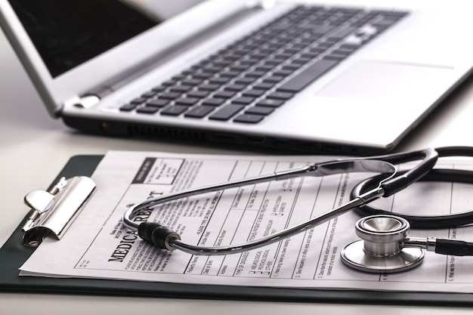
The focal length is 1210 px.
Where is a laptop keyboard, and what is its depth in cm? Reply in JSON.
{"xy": [265, 65], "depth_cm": 101.2}
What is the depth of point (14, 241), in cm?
76.6
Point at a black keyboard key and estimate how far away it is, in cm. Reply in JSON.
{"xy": [307, 76], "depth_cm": 97.6}
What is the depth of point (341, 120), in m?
0.874
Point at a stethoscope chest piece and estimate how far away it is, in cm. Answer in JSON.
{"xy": [381, 246], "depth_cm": 69.6}
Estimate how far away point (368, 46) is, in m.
1.051
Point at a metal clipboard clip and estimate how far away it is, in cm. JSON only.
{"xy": [55, 208], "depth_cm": 78.7}
